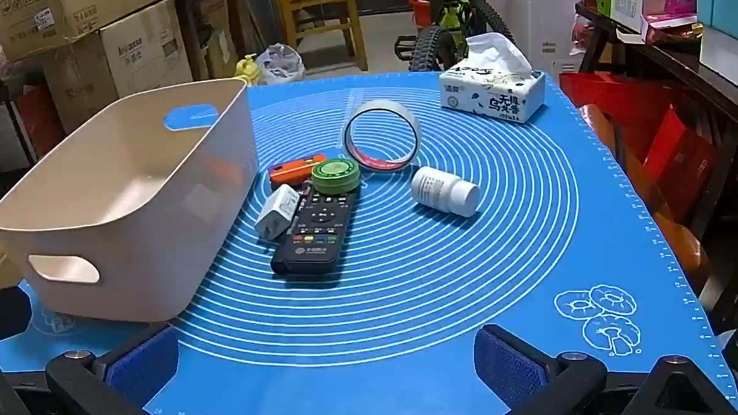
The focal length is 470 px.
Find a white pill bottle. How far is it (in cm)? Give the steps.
Location: (445, 190)
Opposite edges: (411, 181), (479, 204)
Apparent size = sqrt((479 - 411)^2 + (204 - 181)^2) = 72 px
Physical size ≈ 6.9 cm
Distance from the camera = focal length * physical size / apparent size = 470 * 6.9 / 72 = 45.0 cm
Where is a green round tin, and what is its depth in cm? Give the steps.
Location: (336, 177)
Opposite edges: (311, 176), (359, 176)
Apparent size = 359 - 311 = 48 px
Physical size ≈ 4.9 cm
Distance from the camera = focal length * physical size / apparent size = 470 * 4.9 / 48 = 48.0 cm
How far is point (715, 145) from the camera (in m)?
0.74
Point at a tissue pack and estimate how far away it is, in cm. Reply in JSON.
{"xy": [494, 94], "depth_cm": 58.1}
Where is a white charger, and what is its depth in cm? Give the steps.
Location: (276, 212)
Opposite edges: (265, 242), (289, 186)
Apparent size = sqrt((289 - 265)^2 + (242 - 186)^2) = 61 px
Physical size ≈ 6.1 cm
Distance from the camera = focal length * physical size / apparent size = 470 * 6.1 / 61 = 47.0 cm
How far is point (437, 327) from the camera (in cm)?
33.7
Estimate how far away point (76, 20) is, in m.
0.89
